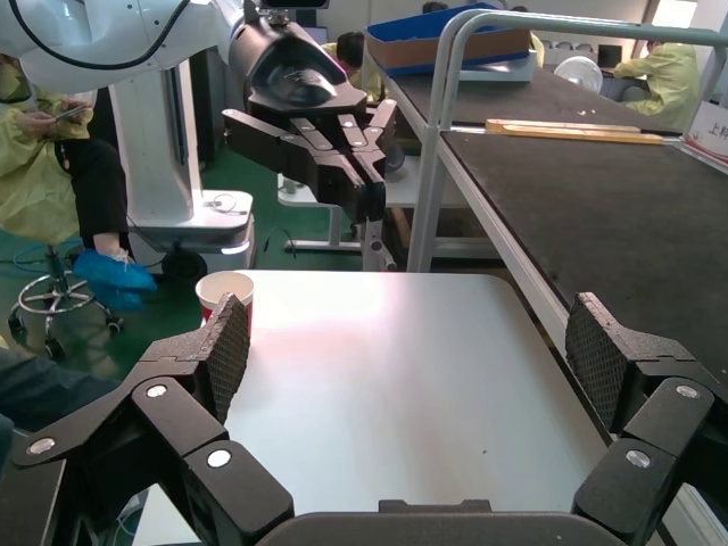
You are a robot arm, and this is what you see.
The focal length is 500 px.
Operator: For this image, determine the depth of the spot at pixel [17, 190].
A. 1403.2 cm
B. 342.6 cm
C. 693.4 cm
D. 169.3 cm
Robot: D
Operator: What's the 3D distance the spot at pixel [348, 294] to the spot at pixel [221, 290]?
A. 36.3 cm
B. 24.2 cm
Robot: B
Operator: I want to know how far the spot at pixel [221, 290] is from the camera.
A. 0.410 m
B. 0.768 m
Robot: B
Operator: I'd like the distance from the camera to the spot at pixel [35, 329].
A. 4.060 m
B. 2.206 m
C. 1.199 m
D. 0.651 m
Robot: B
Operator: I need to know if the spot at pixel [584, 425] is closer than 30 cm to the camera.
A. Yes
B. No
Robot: B
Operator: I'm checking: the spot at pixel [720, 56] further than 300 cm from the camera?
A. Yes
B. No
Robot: B
